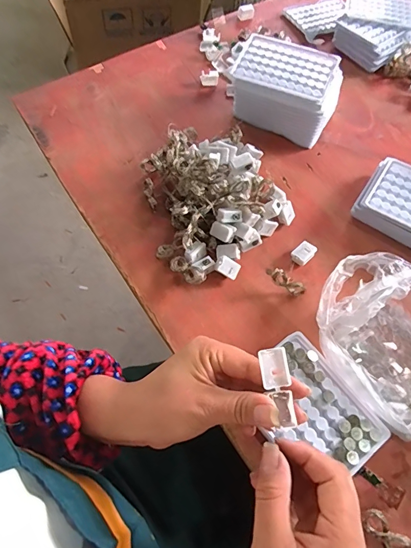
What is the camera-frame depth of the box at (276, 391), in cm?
27.5
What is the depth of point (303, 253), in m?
0.46
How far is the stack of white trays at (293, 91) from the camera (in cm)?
55.1
